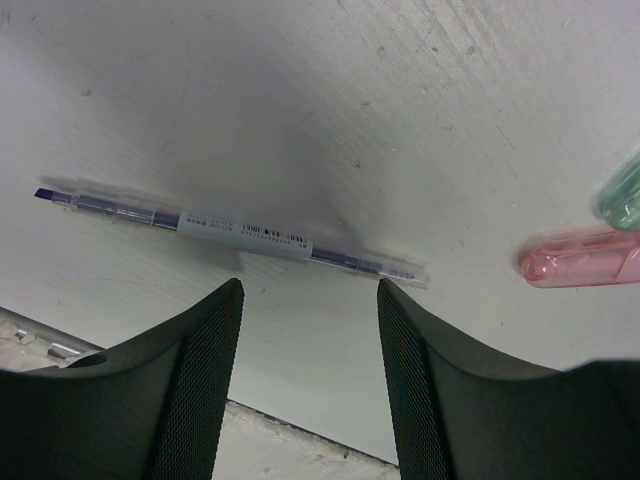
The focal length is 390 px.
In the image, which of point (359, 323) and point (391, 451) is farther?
point (391, 451)

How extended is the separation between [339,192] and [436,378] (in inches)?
3.21

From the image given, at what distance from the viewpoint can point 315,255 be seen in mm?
156

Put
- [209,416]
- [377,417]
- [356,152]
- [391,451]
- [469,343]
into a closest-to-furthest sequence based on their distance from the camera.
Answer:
[469,343] → [209,416] → [356,152] → [377,417] → [391,451]

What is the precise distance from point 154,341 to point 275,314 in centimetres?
8.7

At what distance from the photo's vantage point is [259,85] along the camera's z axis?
11.5 centimetres

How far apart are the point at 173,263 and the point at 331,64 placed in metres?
0.094

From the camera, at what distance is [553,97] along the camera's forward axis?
0.124m

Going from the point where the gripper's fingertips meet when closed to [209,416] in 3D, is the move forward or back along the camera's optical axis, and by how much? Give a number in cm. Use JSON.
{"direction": "back", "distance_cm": 4.1}

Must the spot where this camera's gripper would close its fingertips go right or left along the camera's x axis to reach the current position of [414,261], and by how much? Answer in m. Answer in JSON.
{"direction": "right", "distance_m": 0.045}

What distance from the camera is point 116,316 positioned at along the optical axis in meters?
0.167

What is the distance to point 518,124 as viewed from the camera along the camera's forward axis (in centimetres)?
12.9

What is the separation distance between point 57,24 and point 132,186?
49 mm

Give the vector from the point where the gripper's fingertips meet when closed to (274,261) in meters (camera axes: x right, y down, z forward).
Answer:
(-0.012, -0.017, 0.007)

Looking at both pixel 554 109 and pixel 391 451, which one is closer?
pixel 554 109

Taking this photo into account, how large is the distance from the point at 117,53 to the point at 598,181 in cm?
16.7

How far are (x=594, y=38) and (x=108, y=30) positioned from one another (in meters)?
0.139

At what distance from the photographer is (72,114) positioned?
0.380 feet

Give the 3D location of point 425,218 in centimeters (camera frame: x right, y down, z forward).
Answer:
(3.8, -0.9, 14.9)

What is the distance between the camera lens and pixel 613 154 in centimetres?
13.9

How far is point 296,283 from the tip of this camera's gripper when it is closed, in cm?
1.8

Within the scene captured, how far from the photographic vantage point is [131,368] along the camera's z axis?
70mm

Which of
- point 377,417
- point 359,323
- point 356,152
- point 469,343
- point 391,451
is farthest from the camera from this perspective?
point 391,451

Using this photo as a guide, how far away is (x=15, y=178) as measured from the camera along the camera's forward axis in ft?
0.415

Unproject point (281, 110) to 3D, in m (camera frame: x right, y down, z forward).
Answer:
(-0.014, -0.041, 0.120)

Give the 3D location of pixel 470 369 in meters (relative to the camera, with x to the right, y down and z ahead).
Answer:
(0.025, 0.022, 0.068)

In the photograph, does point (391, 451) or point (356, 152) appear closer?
point (356, 152)
